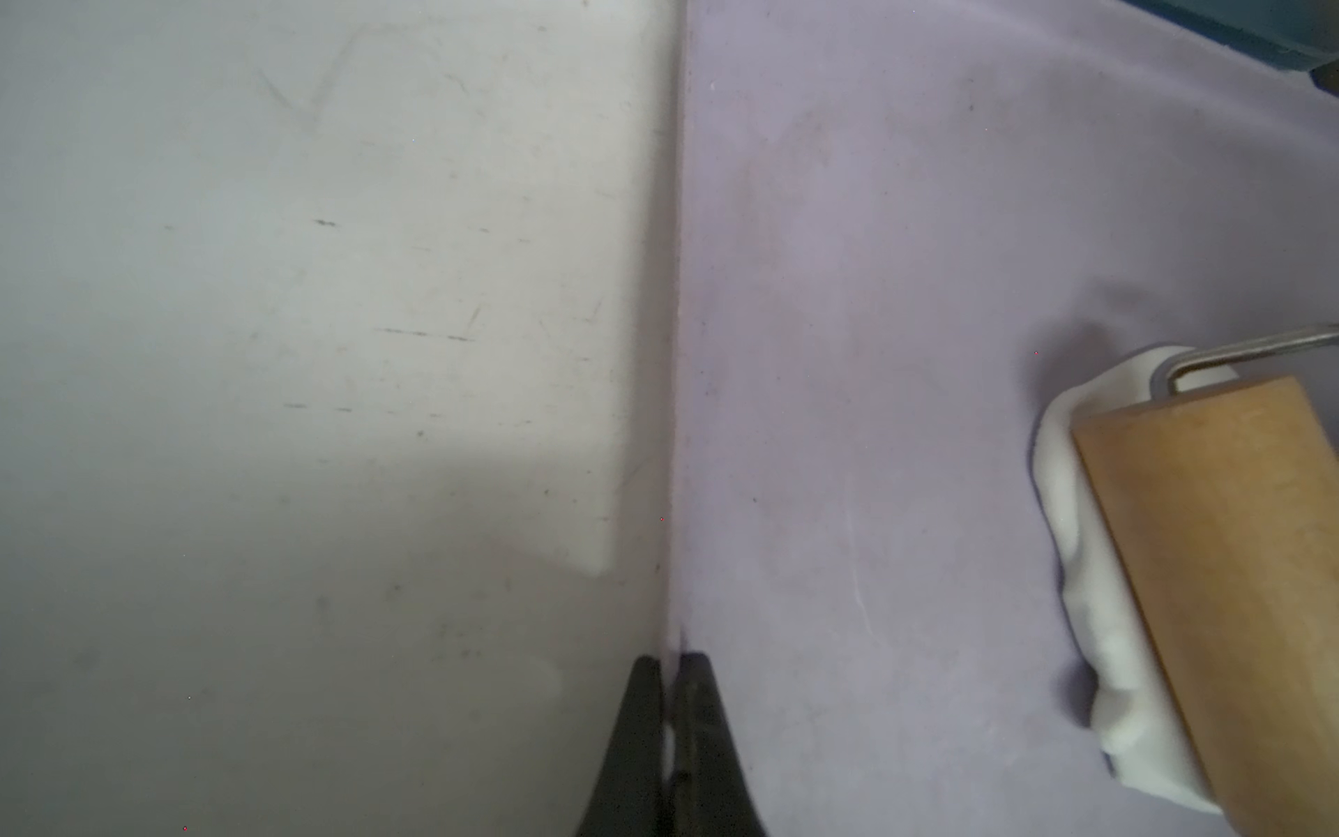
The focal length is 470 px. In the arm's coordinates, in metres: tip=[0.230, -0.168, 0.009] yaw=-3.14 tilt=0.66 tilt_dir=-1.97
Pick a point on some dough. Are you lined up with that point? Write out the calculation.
Dough: pixel (1072, 550)
Going straight down, the gripper lands at: (661, 674)
Gap right in the image ≈ 0.105 m
Gap up in the image ≈ 0.020 m
Image right, in the arm's axes = (cos(yaw), sin(yaw)) = (cos(-3.14), sin(-3.14)) = (-1.000, -0.002)
Image up, in the arm's axes = (-sin(yaw), cos(yaw)) = (0.002, -1.000)
Move = gap right × image right + gap up × image up = 0.105 × (-1.000, -0.002) + 0.020 × (0.002, -1.000) = (-0.105, -0.020) m
Target = tip + move = (0.230, -0.168) + (-0.105, -0.020) = (0.125, -0.188) m
Length of the move = √((-0.105)² + (-0.020)²) = 0.107 m
Lined up (within 0.02 m)? 0.107 ≥ 0.02, so no
